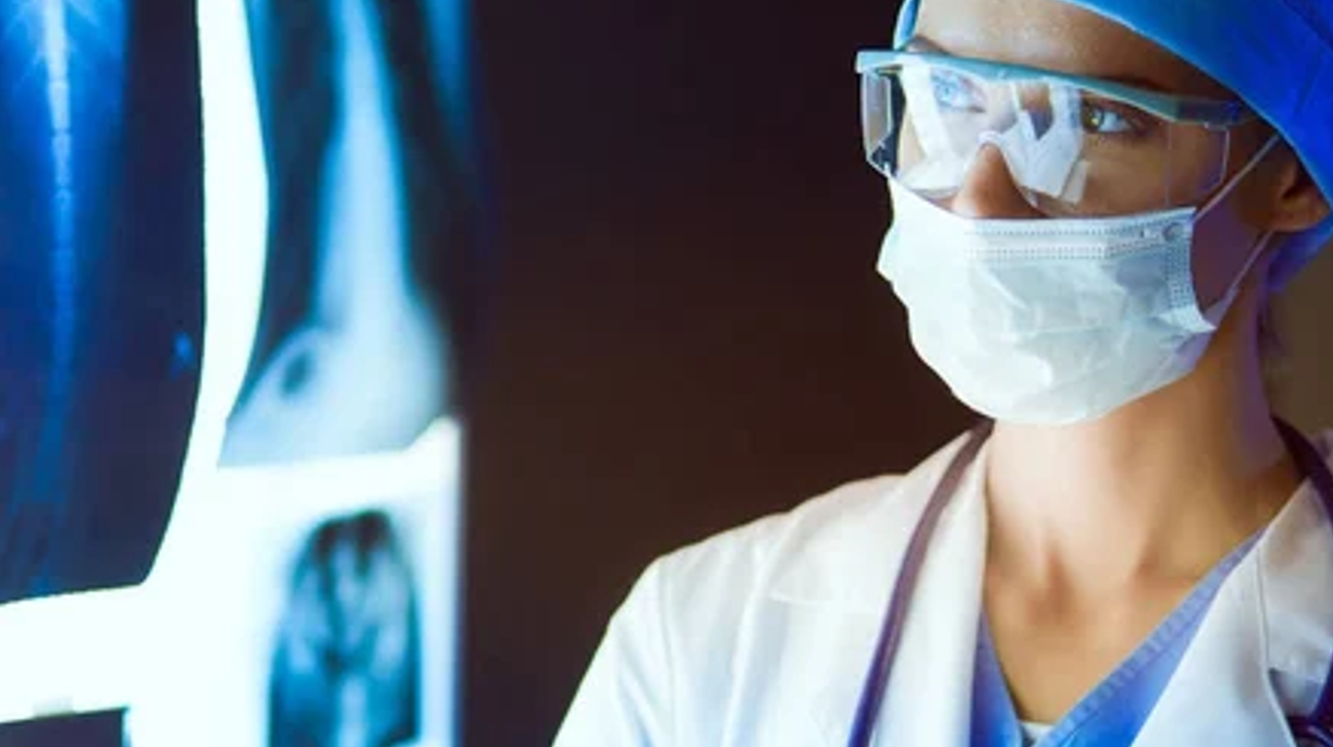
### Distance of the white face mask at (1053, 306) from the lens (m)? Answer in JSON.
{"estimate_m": 1.086}

